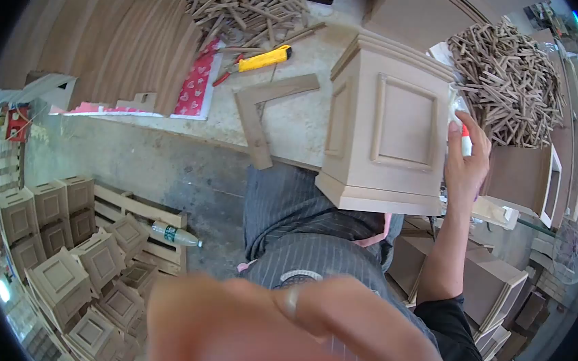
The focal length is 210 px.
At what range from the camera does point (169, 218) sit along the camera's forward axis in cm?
104.3

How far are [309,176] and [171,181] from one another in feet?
3.154

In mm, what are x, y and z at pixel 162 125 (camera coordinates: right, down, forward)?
(-319, -138, 451)

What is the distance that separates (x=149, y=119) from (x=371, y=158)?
0.520 metres

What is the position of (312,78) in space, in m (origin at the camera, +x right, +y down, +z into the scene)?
(0.053, -0.242, 0.457)

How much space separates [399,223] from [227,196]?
928mm

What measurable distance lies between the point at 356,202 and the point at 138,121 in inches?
21.72

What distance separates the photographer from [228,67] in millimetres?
437

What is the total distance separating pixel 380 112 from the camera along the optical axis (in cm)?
28.4

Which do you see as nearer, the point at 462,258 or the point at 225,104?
the point at 462,258

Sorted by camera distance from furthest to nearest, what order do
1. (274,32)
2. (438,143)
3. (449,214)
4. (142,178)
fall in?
(142,178) > (274,32) > (438,143) > (449,214)

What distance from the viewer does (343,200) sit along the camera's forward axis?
29.8 centimetres

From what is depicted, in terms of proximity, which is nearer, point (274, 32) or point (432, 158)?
point (432, 158)

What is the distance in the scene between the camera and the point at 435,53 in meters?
0.459

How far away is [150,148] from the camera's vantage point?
1055 mm

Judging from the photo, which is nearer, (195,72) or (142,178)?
(195,72)

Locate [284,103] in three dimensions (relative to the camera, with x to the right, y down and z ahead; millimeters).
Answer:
(-10, -177, 464)

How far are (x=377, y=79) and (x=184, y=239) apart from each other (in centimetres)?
118.8

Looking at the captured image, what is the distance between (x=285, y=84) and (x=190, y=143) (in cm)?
82.3

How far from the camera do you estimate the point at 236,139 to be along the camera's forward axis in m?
0.476

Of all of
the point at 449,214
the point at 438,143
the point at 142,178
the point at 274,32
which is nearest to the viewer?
the point at 449,214

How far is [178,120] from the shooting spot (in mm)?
452

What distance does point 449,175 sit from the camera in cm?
23.0
